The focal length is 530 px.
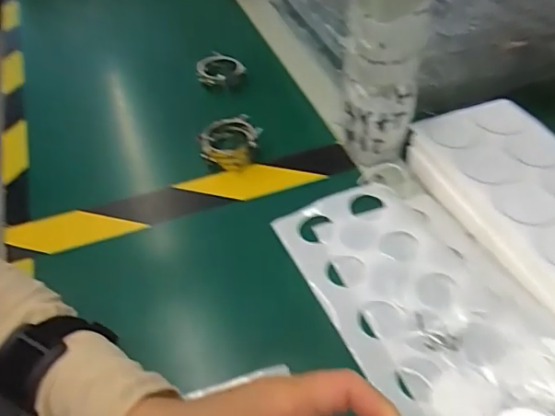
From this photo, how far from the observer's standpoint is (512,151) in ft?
1.408

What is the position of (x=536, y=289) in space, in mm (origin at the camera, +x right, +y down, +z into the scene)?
(170, 53, 345)

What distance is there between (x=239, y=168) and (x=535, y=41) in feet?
1.058

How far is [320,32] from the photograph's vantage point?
0.547 m

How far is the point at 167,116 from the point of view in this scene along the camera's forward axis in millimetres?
953

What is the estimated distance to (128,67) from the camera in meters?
0.914

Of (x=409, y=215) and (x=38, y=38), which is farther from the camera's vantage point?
(x=38, y=38)

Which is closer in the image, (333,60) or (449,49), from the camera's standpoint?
(449,49)

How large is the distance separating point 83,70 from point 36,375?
2.381 feet

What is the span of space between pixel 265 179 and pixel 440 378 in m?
0.219

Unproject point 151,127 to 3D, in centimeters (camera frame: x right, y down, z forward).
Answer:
(-23.1, -14.8, 97.0)

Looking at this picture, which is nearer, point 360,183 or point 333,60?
point 360,183

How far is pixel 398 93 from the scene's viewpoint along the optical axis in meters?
0.405

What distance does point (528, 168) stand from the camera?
41.1 cm

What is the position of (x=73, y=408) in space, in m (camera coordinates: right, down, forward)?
(-0.102, 0.100, 0.265)

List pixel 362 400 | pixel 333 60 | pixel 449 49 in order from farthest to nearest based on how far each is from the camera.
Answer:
pixel 333 60
pixel 449 49
pixel 362 400

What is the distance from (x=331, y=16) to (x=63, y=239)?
0.320m

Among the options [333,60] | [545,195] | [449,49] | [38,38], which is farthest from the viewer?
[38,38]

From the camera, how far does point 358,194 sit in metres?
0.440

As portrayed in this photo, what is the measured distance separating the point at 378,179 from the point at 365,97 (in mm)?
78

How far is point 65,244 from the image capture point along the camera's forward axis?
1.361 feet

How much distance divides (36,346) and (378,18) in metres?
0.306

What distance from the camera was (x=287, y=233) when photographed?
42.1cm
